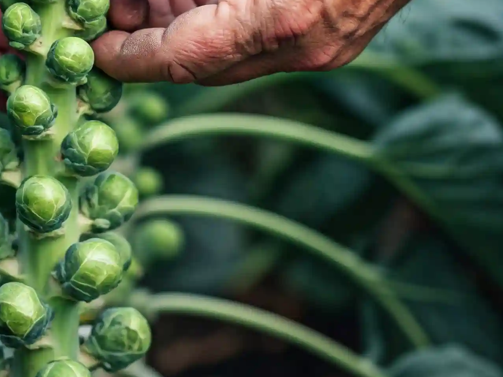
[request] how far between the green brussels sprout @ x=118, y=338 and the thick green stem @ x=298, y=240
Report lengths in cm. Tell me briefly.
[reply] Roughly 20.7 centimetres.
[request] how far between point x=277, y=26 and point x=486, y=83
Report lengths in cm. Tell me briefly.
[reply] Roughly 28.0 centimetres.
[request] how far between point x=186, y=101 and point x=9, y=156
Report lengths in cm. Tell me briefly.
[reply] Roughly 28.9 centimetres.
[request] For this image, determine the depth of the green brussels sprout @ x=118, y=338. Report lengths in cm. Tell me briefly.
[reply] 58.0 centimetres or so.
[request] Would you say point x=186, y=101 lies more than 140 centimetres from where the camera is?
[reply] nope
